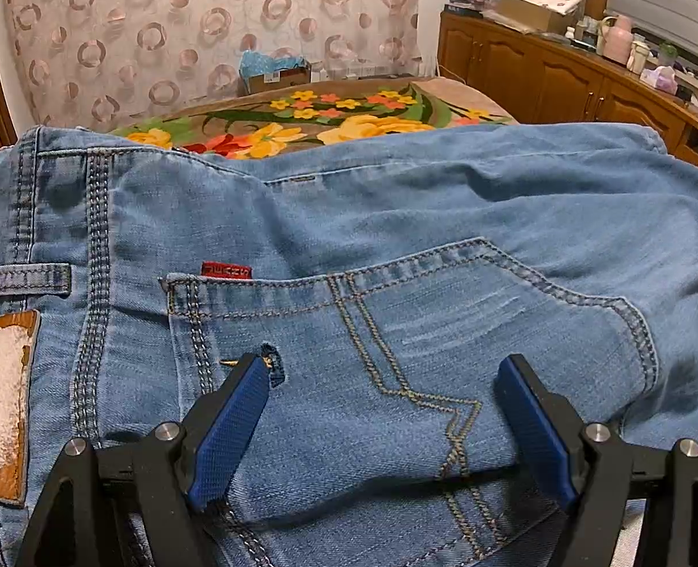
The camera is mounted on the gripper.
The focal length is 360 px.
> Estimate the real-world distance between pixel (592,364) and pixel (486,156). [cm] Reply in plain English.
About 13.8 centimeters apart.
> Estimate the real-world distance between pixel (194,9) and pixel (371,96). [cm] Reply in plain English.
About 99.3 centimeters apart.
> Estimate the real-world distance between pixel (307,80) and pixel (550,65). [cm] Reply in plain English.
About 103.9 centimeters apart.
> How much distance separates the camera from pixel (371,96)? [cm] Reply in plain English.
Close to 98.5 centimeters.
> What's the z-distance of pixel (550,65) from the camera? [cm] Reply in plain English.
It's 106.7 centimeters away.
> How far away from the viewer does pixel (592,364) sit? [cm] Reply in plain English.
Depth: 10.1 centimeters.
